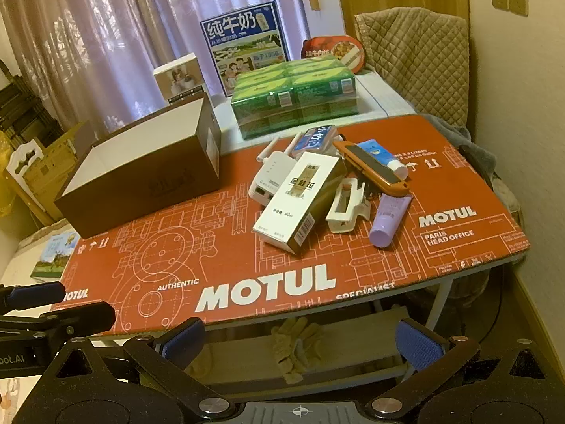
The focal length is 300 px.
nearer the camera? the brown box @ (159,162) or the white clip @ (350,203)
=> the white clip
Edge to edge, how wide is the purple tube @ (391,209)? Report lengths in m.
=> about 0.032 metres
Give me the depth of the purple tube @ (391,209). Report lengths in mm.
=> about 365 millimetres
